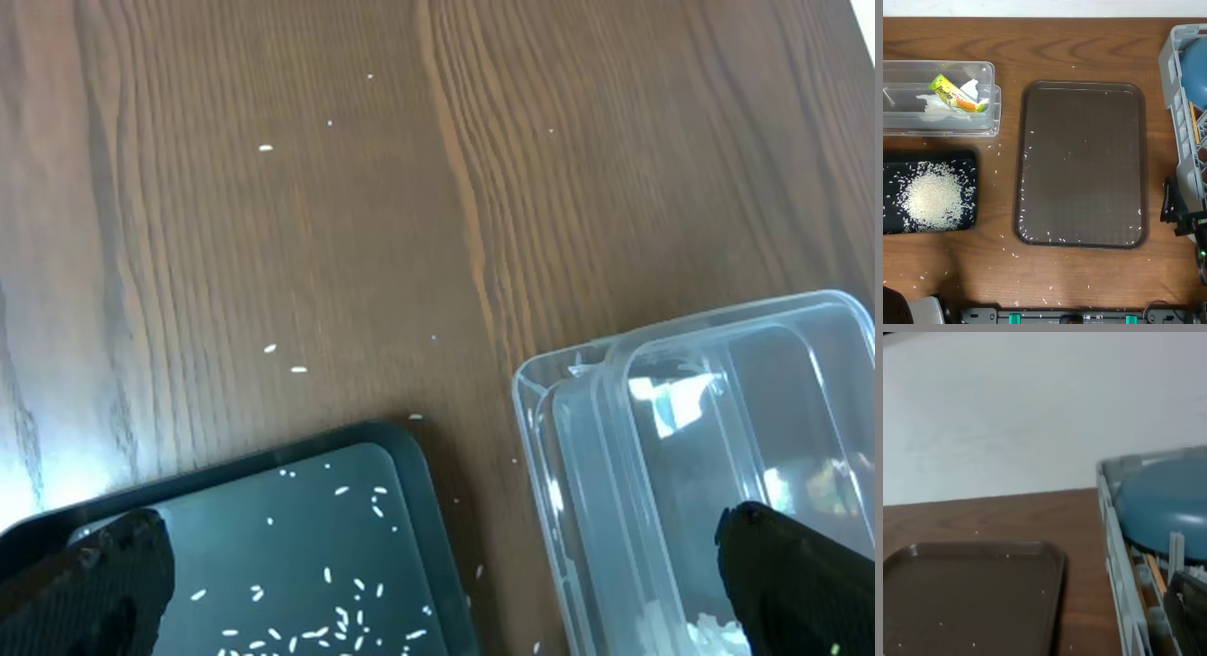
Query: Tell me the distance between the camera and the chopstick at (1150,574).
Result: 33.6 centimeters
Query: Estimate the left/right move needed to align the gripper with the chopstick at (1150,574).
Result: 15.3 centimeters to the right
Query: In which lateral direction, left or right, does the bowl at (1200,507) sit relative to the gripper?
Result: right
